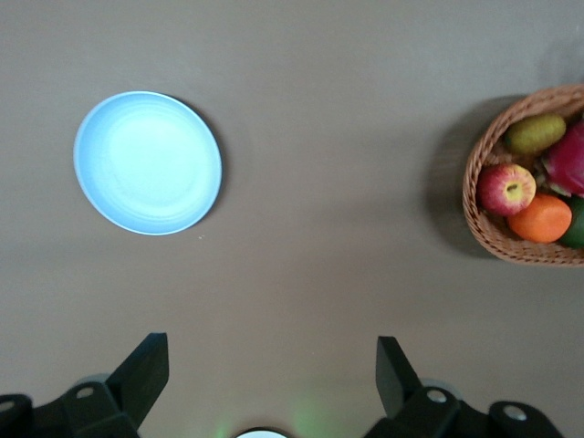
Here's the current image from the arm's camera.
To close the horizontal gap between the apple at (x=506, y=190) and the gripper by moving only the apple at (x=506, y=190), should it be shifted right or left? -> Left.
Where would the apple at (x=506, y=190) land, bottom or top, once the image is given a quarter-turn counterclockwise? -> Top.
